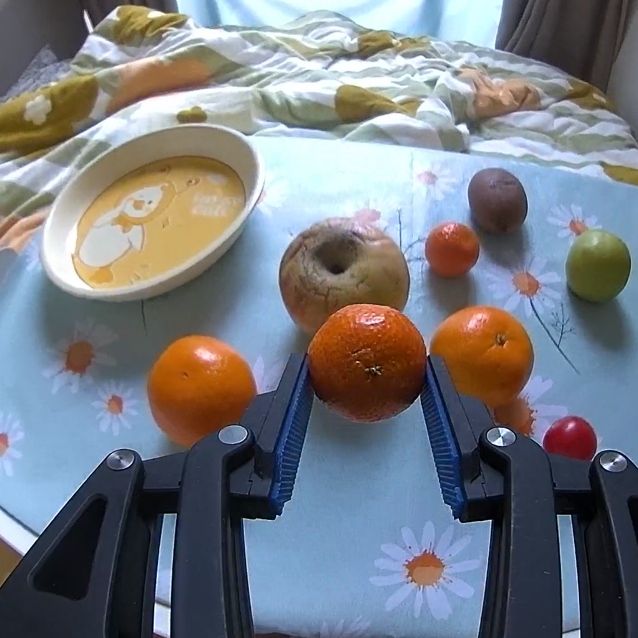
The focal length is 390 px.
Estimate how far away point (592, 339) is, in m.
0.24
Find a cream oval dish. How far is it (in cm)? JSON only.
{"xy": [60, 253], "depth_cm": 23.7}
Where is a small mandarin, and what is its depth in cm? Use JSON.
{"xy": [366, 362], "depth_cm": 9.9}
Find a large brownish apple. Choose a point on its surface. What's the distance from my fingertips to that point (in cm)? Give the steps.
Where the fingertips would meet: at (367, 366), depth ≈ 13.1 cm
Large brownish apple: at (344, 272), depth ≈ 20.1 cm
Ahead = object depth − fingertip depth = 20.1 − 13.1 = 7.0 cm
Right of the fingertips ≈ -1.2 cm
Down from the fingertips ≈ -3.2 cm
Distance = √(ahead² + right² + down²) = √(7.0² + (-1.2)² + (-3.2)²) = 7.8 cm
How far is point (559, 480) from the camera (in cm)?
6.3
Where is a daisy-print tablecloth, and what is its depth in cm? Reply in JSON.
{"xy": [371, 520], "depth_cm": 16.5}
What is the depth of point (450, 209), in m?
0.32
